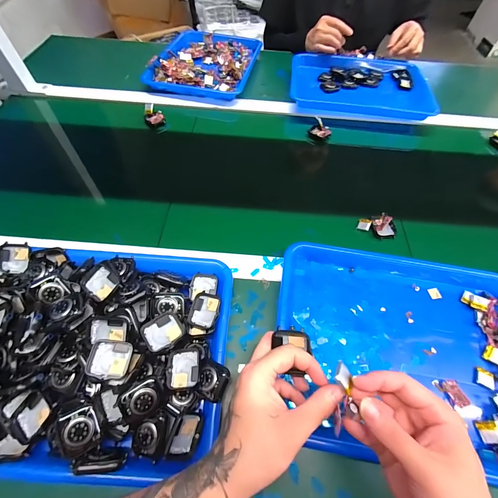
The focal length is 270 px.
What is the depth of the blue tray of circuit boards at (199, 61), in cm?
71.8
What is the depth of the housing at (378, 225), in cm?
45.7
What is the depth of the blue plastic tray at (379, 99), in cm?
68.6
